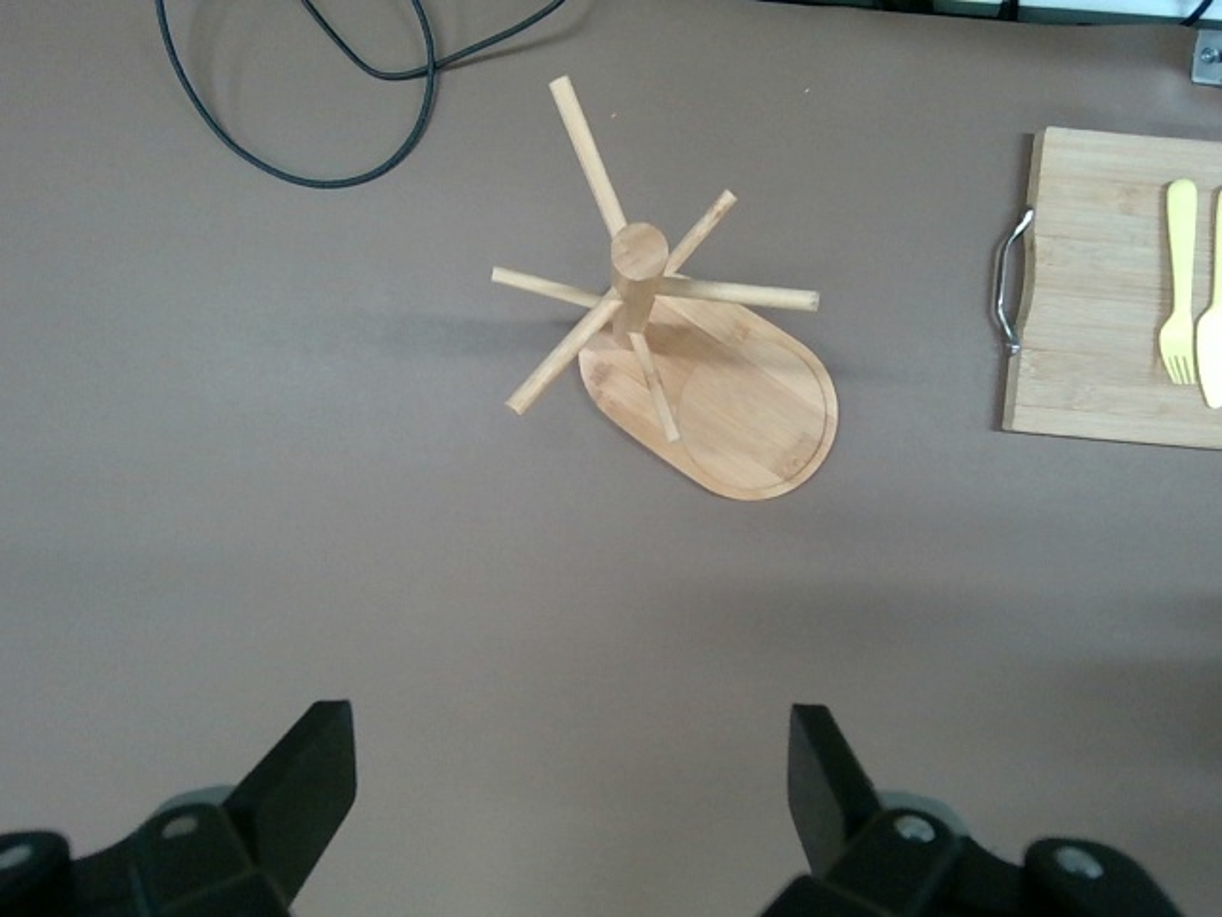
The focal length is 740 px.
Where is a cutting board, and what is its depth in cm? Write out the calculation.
Location: (1089, 377)
Opposite edges: (1111, 438), (1139, 135)
Span in the image = sqrt((1139 - 1111)**2 + (438 - 135)**2) = 304 px
True span ~ 23.8 cm
Distance from the camera = focal length * true span / span in the image = 740 * 23.8 / 304 = 57.9 cm
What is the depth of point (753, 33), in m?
0.58
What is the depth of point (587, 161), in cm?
31.9
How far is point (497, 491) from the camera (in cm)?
60.0
